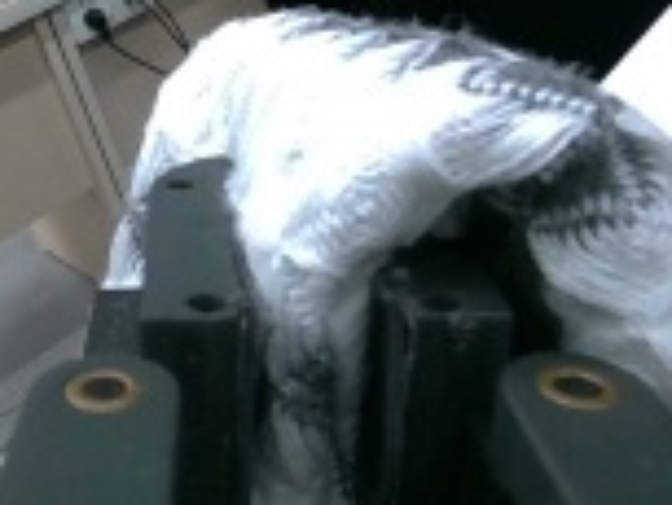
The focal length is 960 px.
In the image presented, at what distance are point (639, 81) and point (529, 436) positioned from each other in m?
0.110

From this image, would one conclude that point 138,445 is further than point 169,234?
No

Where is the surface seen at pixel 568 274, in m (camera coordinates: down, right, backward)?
(0.002, 0.019, -0.085)

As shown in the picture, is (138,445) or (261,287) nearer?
(138,445)

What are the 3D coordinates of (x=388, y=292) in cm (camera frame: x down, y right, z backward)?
(0.3, 0.4, -8.2)

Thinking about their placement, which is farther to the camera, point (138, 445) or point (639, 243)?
point (639, 243)

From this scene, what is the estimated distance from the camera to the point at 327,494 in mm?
89

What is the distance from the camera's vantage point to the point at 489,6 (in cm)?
151.4

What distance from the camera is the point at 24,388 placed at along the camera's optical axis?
188.5 cm

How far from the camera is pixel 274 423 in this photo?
87 millimetres

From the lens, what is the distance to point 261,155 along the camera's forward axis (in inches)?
3.77

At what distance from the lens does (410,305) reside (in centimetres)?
7.9

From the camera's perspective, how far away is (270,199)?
0.296ft

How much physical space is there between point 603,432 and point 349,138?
0.108 feet

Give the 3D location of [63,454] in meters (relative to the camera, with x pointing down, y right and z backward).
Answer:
(0.013, -0.018, -0.062)

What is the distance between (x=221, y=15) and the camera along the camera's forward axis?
5.975 feet

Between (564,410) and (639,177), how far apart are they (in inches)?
0.96

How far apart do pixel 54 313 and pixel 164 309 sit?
2.127 m

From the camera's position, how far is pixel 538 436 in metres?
0.069
